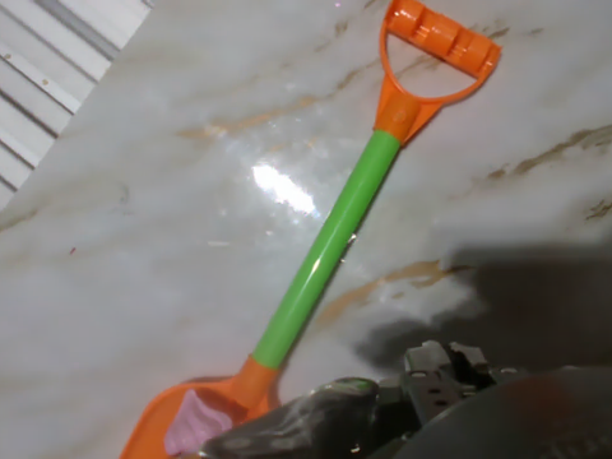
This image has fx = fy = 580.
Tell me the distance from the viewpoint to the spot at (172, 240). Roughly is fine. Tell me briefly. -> 40 centimetres, roughly.
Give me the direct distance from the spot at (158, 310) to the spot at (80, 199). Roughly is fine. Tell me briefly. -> 9 centimetres or so.
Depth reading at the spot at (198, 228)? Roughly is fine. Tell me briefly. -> About 40 centimetres.
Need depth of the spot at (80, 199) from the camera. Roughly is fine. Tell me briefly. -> The depth is 40 centimetres.
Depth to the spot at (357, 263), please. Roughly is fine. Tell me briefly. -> It's about 39 centimetres away.
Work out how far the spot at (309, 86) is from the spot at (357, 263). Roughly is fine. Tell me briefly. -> Approximately 12 centimetres.
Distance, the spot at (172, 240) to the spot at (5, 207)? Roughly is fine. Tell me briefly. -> approx 12 centimetres
